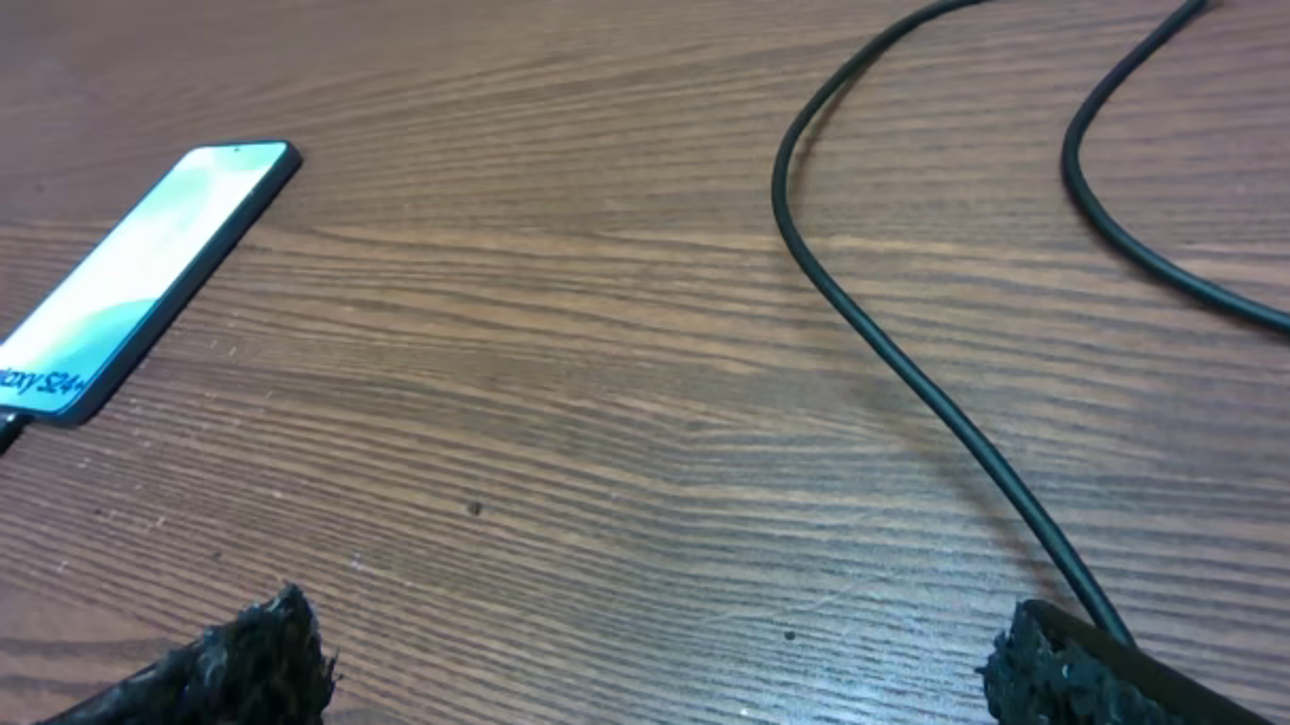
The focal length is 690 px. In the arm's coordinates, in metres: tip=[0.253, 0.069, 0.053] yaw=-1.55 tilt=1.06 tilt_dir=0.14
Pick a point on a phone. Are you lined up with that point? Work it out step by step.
Phone: pixel (88, 332)
Going straight down, the gripper lands at: (740, 717)
Gap right in the image ≈ -0.261 m
Gap up in the image ≈ 0.149 m
Image right, in the arm's axes = (cos(yaw), sin(yaw)) = (cos(-1.55), sin(-1.55)) = (0.021, -1.000)
Image up, in the arm's axes = (-sin(yaw), cos(yaw)) = (1.000, 0.021)
Move = gap right × image right + gap up × image up = -0.261 × (0.021, -1.000) + 0.149 × (1.000, 0.021) = (0.144, 0.264) m
Target = tip + move = (0.253, 0.069) + (0.144, 0.264) = (0.397, 0.333) m
Length of the move = √(0.144² + 0.264²) = 0.301 m
Lined up (within 0.02 m)? 0.301 ≥ 0.02, so no
